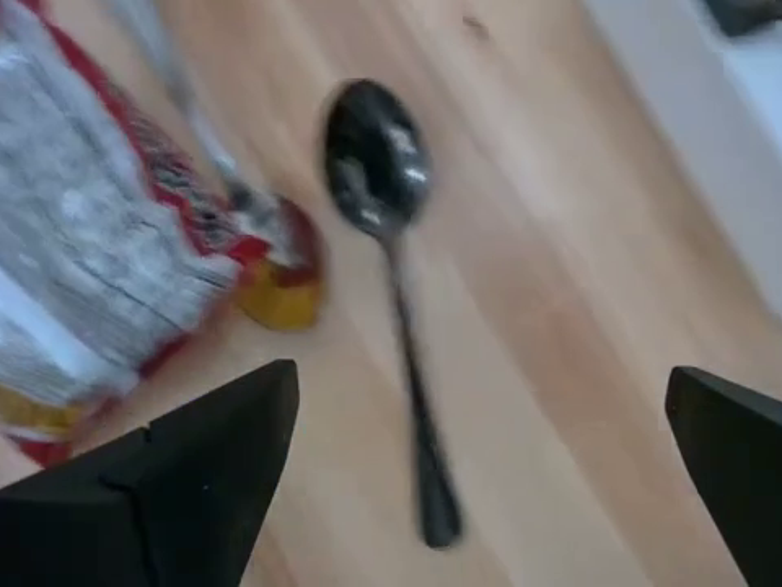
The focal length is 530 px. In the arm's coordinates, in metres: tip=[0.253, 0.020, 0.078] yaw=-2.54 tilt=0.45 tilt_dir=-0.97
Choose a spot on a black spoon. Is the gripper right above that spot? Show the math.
Black spoon: at (388, 245)
Spot straight below the gripper: (464, 367)
Offset right in the image ≈ -0.030 m
Offset up in the image ≈ 0.047 m
Image right, in the arm's axes = (cos(yaw), sin(yaw)) = (cos(-2.54), sin(-2.54)) = (-0.824, -0.566)
Image up, in the arm's axes = (-sin(yaw), cos(yaw)) = (0.566, -0.824)
Move = offset right × image right + offset up × image up = -0.030 × (-0.824, -0.566) + 0.047 × (0.566, -0.824) = (0.051, -0.022) m
New position = tip + move = (0.253, 0.020) + (0.051, -0.022) = (0.304, -0.002) m
Length of the move = √(0.051² + (-0.022)²) = 0.056 m
Lined up (within 0.02 m)? 0.056 ≥ 0.02, so no
